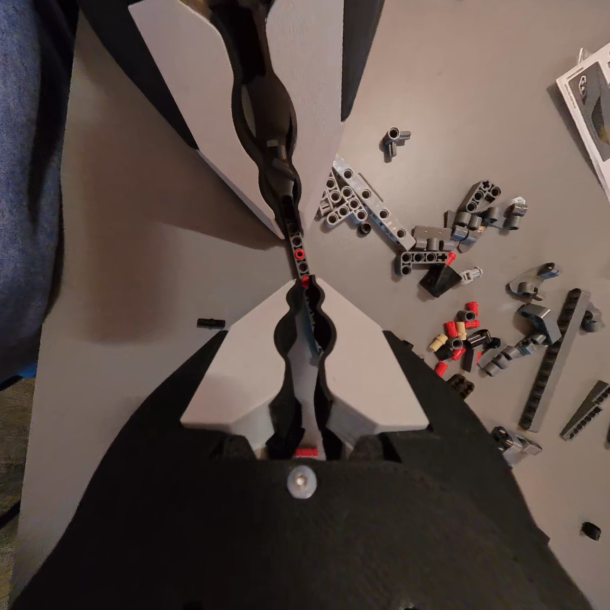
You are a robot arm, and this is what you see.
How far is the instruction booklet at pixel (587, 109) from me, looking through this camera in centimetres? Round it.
16 centimeters.

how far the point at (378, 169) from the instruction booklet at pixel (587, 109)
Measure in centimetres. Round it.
14 centimeters.

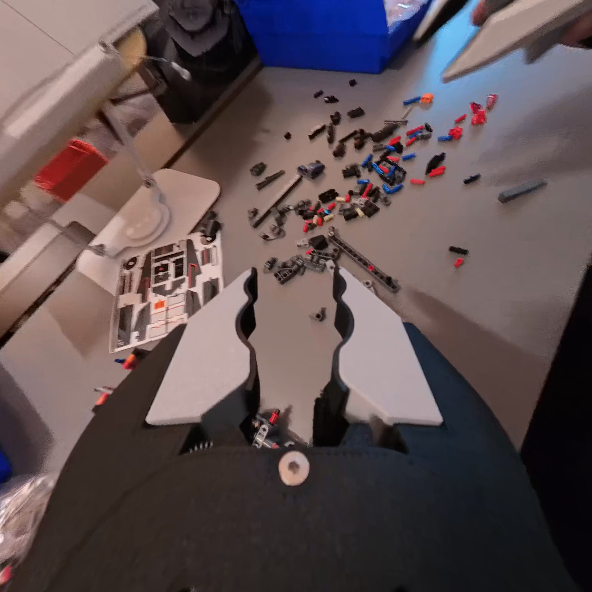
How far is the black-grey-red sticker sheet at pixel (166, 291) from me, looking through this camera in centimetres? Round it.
33 centimeters.

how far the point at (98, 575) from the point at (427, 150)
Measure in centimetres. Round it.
42 centimeters.

